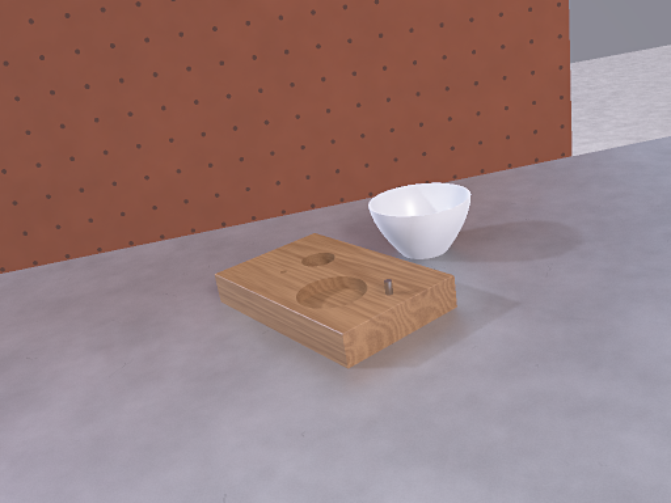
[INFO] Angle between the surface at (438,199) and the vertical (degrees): 20
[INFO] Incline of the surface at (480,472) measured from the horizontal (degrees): 0
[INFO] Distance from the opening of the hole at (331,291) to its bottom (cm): 1
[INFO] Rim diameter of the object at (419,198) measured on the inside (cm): 8
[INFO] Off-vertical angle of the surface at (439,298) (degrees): 0
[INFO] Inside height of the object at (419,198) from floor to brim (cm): 4
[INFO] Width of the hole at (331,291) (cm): 5
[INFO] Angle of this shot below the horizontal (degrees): 21
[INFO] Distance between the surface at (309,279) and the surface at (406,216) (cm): 9
